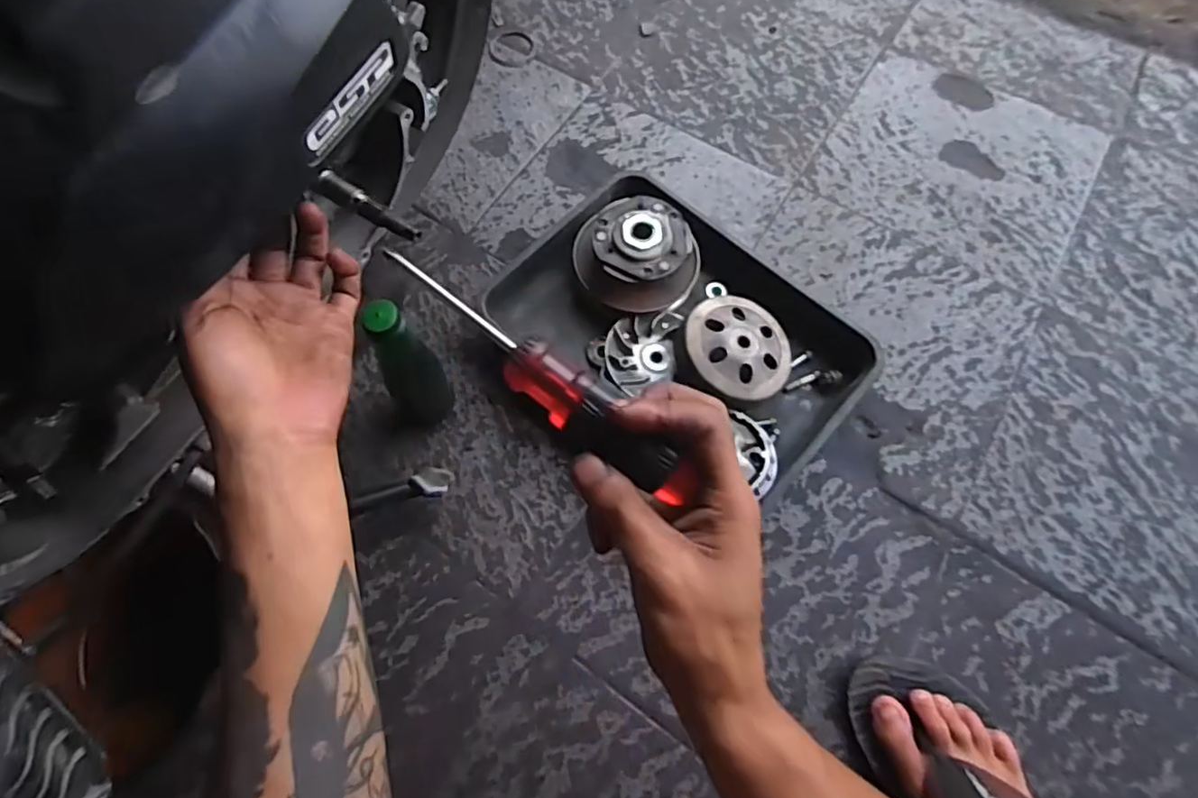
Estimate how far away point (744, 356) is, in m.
0.625
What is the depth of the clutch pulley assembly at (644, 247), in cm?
69.6
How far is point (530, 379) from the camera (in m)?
0.284
